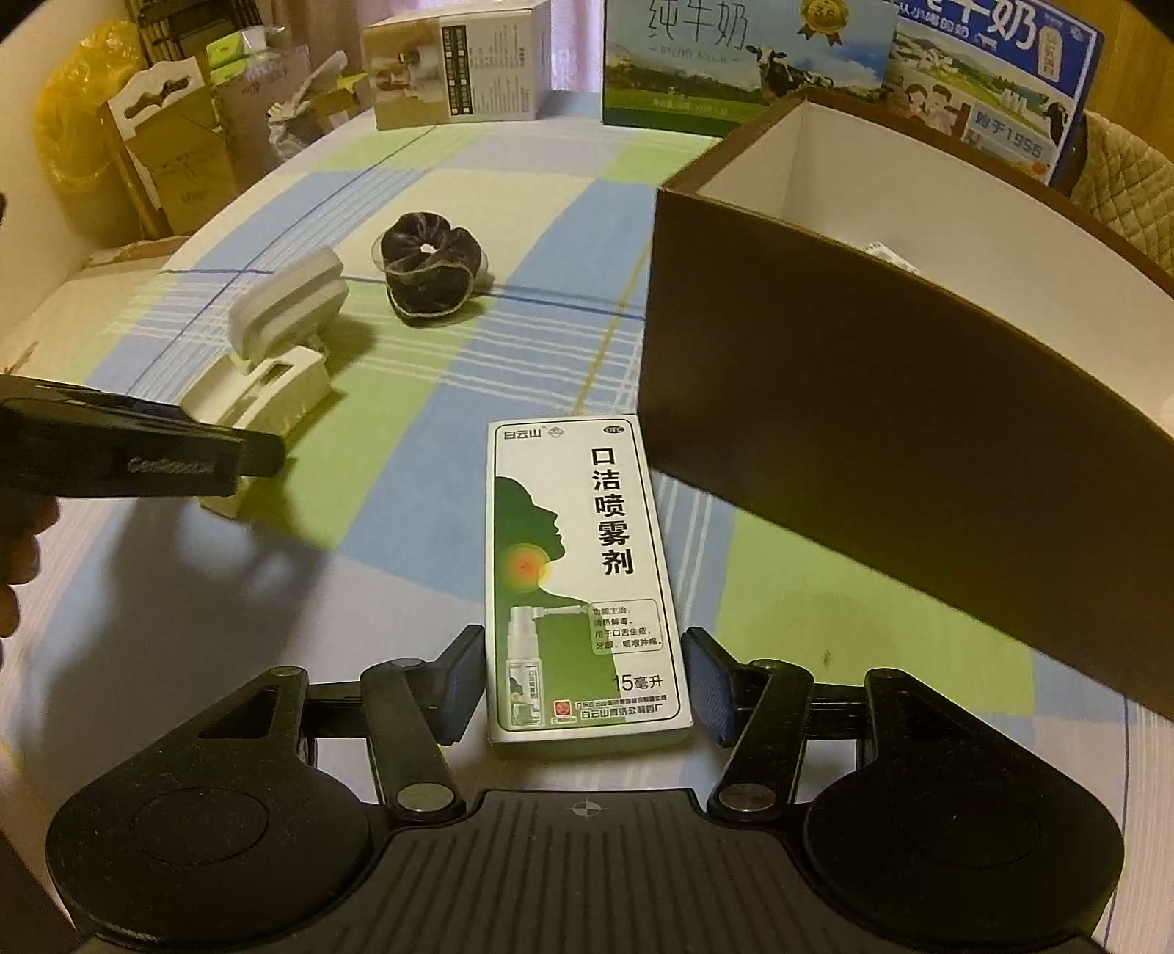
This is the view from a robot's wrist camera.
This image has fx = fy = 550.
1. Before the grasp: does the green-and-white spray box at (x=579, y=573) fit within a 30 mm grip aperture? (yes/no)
no
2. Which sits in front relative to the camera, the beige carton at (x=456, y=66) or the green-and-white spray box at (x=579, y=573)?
the green-and-white spray box
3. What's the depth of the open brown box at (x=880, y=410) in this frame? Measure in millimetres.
144 mm
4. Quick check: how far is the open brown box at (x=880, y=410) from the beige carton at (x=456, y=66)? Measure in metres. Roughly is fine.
0.55 m
